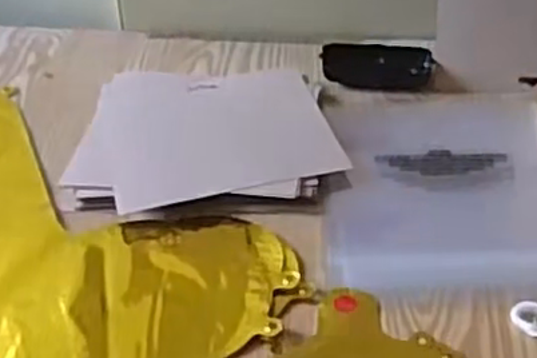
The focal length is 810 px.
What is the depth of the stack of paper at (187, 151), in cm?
71.5
